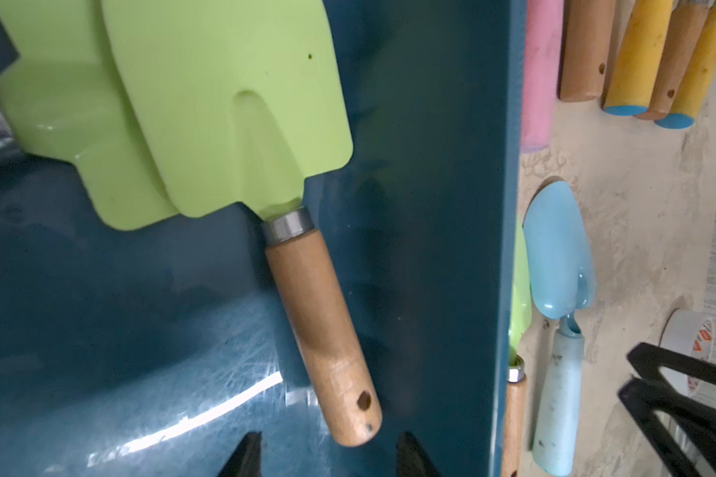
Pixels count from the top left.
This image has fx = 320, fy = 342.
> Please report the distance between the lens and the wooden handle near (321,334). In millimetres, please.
123 mm
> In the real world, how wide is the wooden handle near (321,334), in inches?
0.9 in
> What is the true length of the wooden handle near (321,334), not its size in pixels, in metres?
0.089 m
